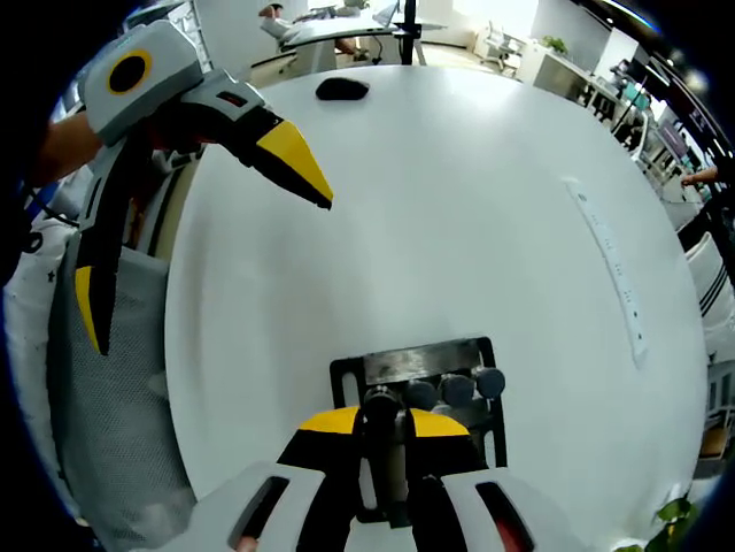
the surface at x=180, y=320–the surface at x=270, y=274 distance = 124 millimetres
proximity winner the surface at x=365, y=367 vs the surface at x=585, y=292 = The surface at x=365, y=367
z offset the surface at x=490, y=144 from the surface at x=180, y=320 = 84 millimetres
